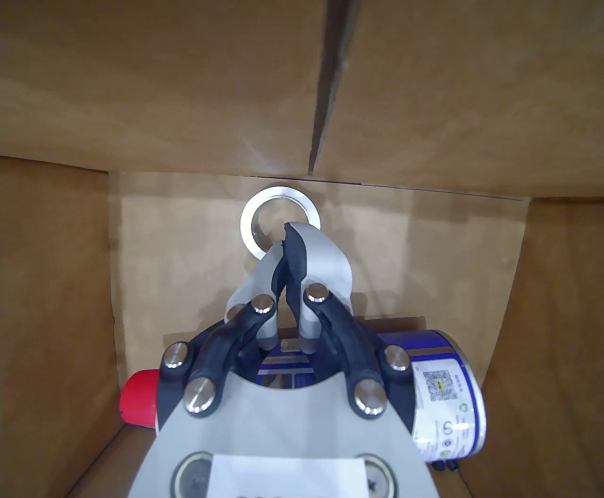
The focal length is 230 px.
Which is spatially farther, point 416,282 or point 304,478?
point 416,282

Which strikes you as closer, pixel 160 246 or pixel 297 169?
pixel 297 169

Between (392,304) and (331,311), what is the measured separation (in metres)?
0.100

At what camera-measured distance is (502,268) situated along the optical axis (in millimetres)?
146

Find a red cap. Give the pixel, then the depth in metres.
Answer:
(137, 399), 0.130 metres

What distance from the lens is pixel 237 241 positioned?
0.152m

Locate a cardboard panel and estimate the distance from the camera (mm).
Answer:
[56, 259], 125 mm

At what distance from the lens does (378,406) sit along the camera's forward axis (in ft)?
0.176

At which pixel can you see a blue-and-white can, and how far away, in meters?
(443,391), 0.098 meters

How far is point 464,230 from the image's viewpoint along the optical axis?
143 millimetres

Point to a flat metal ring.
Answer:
[248, 221]

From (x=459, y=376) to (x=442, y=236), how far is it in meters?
0.083

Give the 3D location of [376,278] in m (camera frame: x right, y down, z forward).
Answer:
(0.055, 0.027, 0.151)

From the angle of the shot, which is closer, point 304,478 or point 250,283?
point 304,478

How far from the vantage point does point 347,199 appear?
0.473 feet

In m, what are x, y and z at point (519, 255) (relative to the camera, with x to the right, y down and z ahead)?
(0.156, 0.012, 0.143)

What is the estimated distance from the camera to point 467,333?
6.07 inches

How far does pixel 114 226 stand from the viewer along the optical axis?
0.524 ft

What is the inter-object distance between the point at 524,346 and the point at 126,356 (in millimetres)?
293

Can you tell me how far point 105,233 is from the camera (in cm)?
15.8

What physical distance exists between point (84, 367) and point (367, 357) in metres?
0.195
